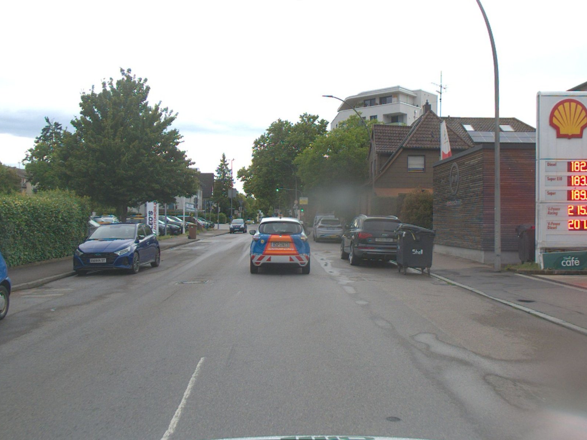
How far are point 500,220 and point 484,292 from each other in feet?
24.4

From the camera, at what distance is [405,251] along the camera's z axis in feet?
58.5

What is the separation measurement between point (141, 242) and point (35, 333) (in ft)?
32.1

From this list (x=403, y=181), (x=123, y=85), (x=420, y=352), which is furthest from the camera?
(x=403, y=181)

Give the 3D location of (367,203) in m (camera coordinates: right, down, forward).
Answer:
(5.75, -1.20, 45.88)

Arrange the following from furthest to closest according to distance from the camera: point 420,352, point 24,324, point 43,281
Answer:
point 43,281 → point 24,324 → point 420,352

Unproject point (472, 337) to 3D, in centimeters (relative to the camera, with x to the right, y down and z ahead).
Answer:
(246, 155, 814)

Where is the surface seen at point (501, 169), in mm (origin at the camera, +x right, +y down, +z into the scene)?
(7106, -1646, 20204)

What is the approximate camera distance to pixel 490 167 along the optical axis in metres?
20.2

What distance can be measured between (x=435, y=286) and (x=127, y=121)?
2186 centimetres

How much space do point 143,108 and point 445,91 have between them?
76.5 feet

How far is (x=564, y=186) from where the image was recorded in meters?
17.4

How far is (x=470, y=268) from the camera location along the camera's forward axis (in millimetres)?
19096

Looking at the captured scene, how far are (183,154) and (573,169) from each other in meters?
20.7

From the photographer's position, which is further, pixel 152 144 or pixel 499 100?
pixel 152 144

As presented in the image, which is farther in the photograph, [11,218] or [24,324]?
[11,218]

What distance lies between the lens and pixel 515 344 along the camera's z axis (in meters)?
7.77

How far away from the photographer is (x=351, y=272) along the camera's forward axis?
18.1 meters

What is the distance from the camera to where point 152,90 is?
33067 mm

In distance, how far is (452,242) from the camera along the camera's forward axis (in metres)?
24.1

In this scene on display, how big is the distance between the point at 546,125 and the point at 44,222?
631 inches

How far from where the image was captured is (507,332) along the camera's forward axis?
28.4ft

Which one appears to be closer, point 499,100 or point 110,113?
point 499,100
